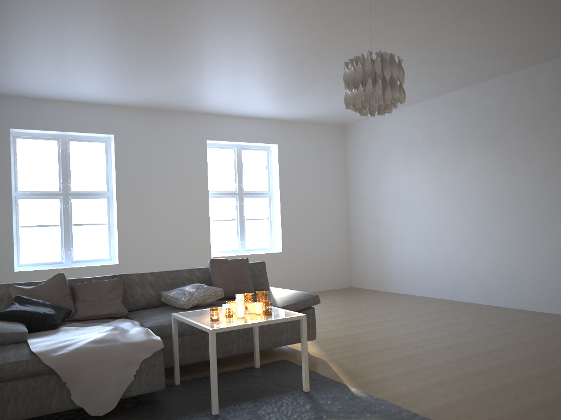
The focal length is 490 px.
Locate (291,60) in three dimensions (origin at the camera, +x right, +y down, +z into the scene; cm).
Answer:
(11, -161, 497)

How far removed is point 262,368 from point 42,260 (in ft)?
12.5

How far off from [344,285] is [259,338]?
4.55 metres

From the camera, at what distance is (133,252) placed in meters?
6.49

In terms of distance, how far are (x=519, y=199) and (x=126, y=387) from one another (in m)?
4.80

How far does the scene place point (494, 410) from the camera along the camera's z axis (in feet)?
8.97

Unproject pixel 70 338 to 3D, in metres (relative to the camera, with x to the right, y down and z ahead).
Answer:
(-1.30, 0.75, 3.01)

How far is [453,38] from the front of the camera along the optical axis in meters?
4.54

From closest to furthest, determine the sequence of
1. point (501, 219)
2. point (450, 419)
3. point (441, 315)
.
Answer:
point (450, 419) → point (441, 315) → point (501, 219)

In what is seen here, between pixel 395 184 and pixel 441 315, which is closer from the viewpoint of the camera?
pixel 441 315

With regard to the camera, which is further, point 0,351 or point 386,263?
point 386,263

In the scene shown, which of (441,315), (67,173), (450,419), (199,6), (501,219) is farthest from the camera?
(67,173)

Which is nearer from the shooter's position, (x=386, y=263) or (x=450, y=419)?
(x=450, y=419)

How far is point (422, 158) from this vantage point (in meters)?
6.94

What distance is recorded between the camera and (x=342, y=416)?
2730 millimetres

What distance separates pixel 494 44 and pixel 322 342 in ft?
10.9

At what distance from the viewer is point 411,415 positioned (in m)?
2.70

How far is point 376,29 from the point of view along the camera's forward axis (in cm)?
427

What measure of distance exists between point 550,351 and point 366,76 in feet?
8.92

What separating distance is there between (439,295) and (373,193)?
196 cm

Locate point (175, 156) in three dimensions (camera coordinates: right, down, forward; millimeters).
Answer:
(-1477, -860, 6841)

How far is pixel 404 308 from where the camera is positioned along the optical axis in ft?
20.0

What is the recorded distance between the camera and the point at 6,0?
137 inches
